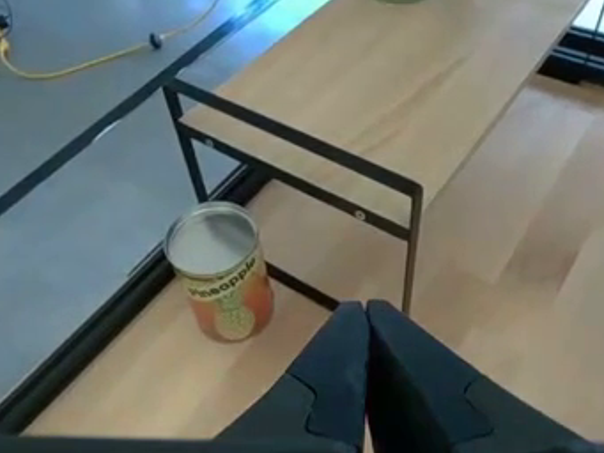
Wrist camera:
Along the camera's viewing axis, the panel at column 443, row 52 is 46.0 cm out.
The spot at column 355, row 241 is at a depth of 52.8 cm.
The direct distance between the panel at column 443, row 52 and the spot at column 355, row 241 works out to 18.1 cm.
In this image, the spot at column 505, row 50 is behind the spot at column 374, row 324 by roughly 36.2 cm.
The spot at column 300, row 241 is at a depth of 53.4 cm.
The distance between the lens and the spot at column 542, row 147 is 58.8 cm.
The distance from the camera to the spot at column 484, row 296 is 48.0 cm.
